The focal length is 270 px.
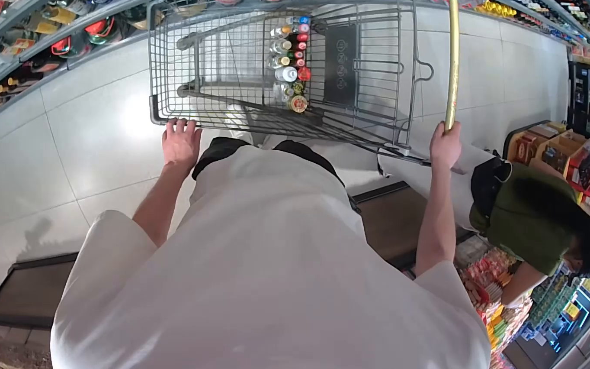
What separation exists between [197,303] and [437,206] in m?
0.507

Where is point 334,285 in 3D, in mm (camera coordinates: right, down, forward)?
(41, 99, 247)

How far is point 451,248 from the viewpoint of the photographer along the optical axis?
1.469 feet

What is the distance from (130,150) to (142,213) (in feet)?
3.352

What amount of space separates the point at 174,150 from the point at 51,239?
1.557 meters

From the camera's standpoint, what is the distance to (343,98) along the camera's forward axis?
864 mm

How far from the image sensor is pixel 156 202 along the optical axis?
463 mm

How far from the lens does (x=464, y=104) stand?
5.164 feet

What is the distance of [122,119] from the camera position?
1.153 meters

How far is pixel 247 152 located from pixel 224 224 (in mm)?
287

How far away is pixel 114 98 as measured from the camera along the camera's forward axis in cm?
111.4

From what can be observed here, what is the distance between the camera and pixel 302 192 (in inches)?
18.01

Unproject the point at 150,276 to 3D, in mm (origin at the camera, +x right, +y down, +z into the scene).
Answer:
(-130, 86, 206)

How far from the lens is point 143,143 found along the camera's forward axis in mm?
1219

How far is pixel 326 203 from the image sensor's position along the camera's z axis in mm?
467

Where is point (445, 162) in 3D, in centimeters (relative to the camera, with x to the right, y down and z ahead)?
(37.4, -5.0, 57.9)
